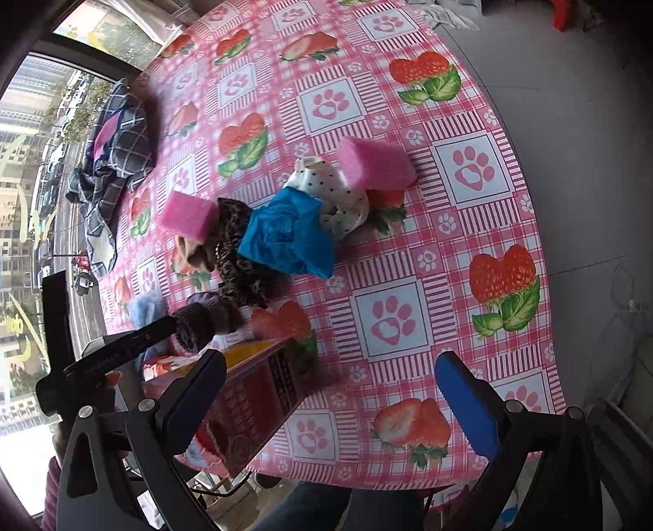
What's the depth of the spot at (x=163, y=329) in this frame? about 19.0 cm
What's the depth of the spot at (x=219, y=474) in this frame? about 13.2 cm
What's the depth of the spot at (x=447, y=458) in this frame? about 18.6 cm
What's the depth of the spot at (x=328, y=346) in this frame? about 26.2 cm
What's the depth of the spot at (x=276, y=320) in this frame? about 27.8 cm
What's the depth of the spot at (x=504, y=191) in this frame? about 19.4 cm
